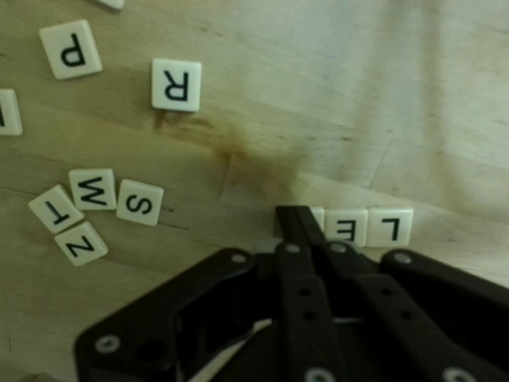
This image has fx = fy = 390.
Ranking the worktop and the N-or-Z tile at pixel (81, 243) by depth, the farther comes out as the N-or-Z tile.
Straight-line distance, the N-or-Z tile at pixel (81, 243) to the worktop at pixel (488, 122): seven inches.
From where the picture was taken, the W-or-M tile at pixel (92, 189) is about seven inches away.
